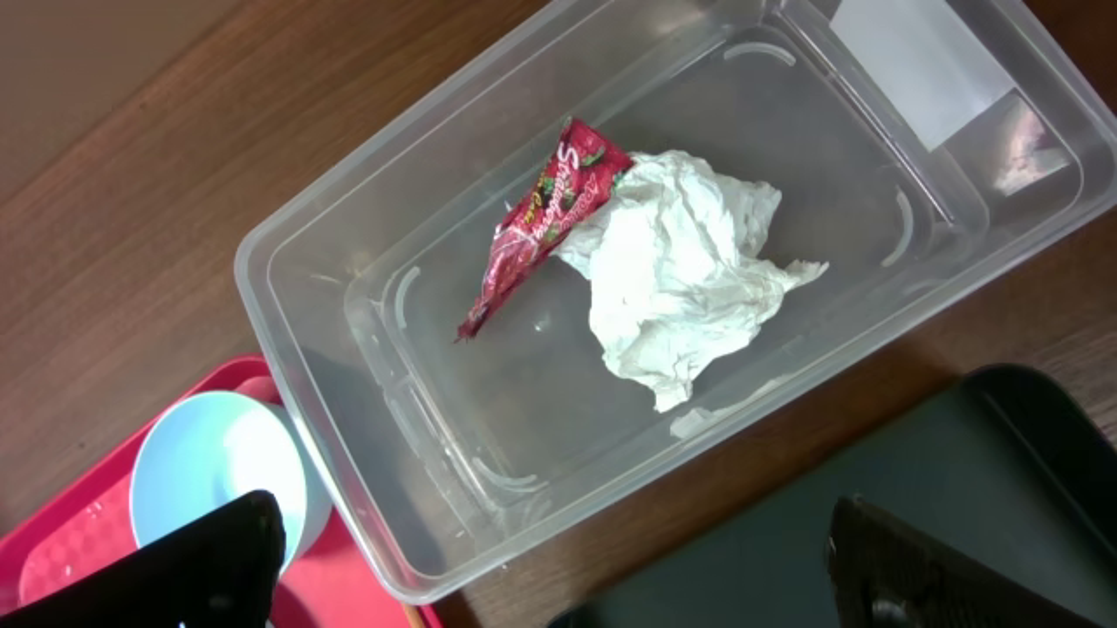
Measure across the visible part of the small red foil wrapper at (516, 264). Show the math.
Real size ≈ 13.3 cm
Edge pixels: (467, 337), (604, 137)
Size in pixels = √((604 - 467)² + (337 - 137)²) = 242 px
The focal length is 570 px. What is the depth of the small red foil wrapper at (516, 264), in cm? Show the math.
Depth = focal length · real size / size in pixels = 570 · 13.3 / 242 = 31.3 cm
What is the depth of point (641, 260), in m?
0.277
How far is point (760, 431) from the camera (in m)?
0.302
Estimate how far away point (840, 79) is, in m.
0.306
